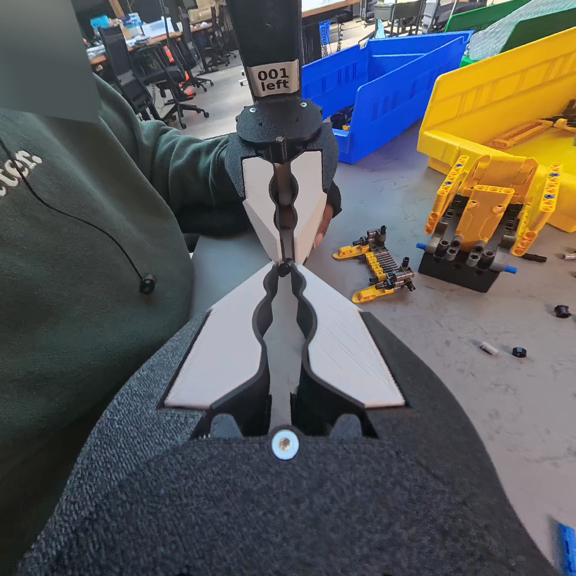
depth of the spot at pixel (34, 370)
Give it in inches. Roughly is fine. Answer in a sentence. The z-distance from the camera to the spot at pixel (34, 370) is 6 inches.
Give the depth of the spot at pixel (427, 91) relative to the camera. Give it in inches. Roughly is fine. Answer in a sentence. Measured from the camera, the spot at pixel (427, 91) is 16 inches away.
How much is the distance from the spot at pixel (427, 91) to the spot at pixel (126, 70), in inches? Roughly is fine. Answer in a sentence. The distance from the spot at pixel (427, 91) to the spot at pixel (126, 70) is 140 inches.
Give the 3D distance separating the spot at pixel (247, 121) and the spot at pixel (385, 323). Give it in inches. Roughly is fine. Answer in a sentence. Taking depth into account, the spot at pixel (247, 121) and the spot at pixel (385, 323) are 8 inches apart.
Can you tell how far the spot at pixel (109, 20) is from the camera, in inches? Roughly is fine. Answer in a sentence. The distance from the camera to the spot at pixel (109, 20) is 139 inches.
